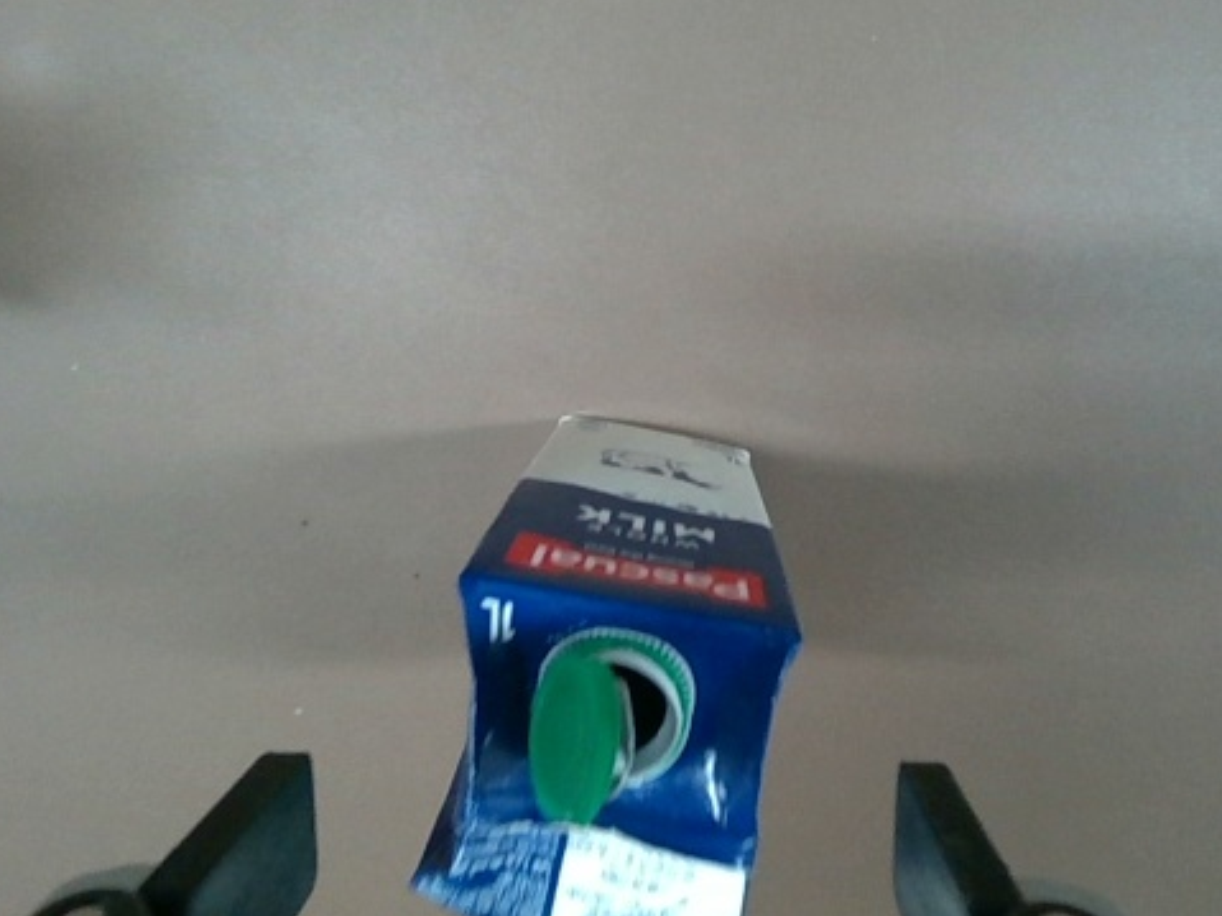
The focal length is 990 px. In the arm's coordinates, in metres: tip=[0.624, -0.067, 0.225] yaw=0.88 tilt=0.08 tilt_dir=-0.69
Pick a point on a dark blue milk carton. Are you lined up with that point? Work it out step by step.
Dark blue milk carton: pixel (628, 611)
Spot straight below the gripper: (613, 756)
Gap right in the picture ≈ 0.003 m
Gap up in the picture ≈ 0.020 m
Picture right, in the arm's axes = (cos(yaw), sin(yaw)) = (cos(0.88), sin(0.88)) = (0.637, 0.771)
Picture up, in the arm's axes = (-sin(yaw), cos(yaw)) = (-0.771, 0.637)
Move = gap right * picture right + gap up * picture up = 0.003 * (0.637, 0.771) + 0.020 * (-0.771, 0.637) = (-0.014, 0.015) m
Goal = tip + move = (0.624, -0.067) + (-0.014, 0.015) = (0.610, -0.052) m
Length of the move = sqrt((-0.014)^2 + 0.015^2) = 0.021 m
Lined up (within 0.02 m)? 0.021 >= 0.02, so no
